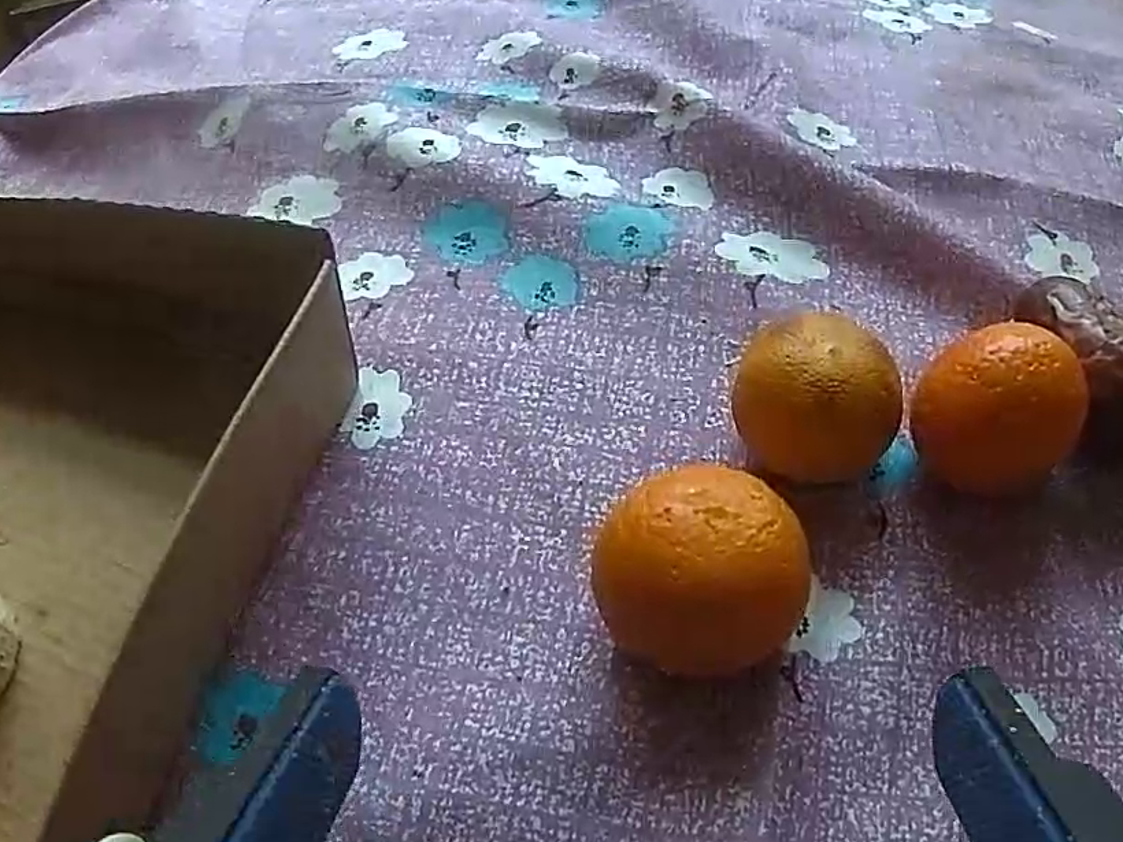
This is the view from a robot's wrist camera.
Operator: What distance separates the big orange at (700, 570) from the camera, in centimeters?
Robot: 12.4
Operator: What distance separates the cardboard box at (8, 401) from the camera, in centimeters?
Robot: 16.4
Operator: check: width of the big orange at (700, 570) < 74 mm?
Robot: Yes
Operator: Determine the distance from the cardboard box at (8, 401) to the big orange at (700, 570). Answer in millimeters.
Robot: 174
